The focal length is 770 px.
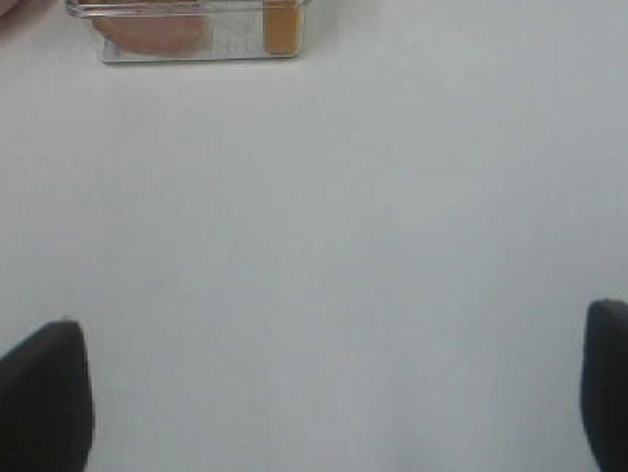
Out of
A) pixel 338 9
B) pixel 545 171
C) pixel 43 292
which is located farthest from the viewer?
pixel 338 9

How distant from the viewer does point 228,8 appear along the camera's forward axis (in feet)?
1.350

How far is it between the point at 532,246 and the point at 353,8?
0.626ft

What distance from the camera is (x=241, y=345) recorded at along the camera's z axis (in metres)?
0.361

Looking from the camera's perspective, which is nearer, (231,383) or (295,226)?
(231,383)

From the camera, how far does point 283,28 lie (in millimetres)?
426

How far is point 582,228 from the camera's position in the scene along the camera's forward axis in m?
0.388

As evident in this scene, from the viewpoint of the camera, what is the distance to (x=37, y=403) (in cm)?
10.2

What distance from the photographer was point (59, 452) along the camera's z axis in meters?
0.110

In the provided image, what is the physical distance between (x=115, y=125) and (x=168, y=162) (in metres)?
0.041

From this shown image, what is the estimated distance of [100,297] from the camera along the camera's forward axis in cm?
37.5

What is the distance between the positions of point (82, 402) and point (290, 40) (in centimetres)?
34.6

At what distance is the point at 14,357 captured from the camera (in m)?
0.105

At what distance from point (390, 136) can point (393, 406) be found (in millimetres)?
149

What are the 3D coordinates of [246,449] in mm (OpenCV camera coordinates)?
(-29, 90, 337)

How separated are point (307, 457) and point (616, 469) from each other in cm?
23.5

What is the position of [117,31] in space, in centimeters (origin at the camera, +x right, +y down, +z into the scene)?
(-11.1, -11.6, 42.9)

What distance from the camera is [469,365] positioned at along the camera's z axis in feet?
1.160

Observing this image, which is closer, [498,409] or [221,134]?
[498,409]

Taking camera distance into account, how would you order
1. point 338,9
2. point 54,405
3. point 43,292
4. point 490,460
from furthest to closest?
point 338,9 → point 43,292 → point 490,460 → point 54,405

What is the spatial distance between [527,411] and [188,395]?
0.488 ft

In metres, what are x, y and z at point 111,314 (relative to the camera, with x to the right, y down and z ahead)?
(-0.096, 0.036, 0.370)

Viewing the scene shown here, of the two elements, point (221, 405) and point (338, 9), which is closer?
point (221, 405)
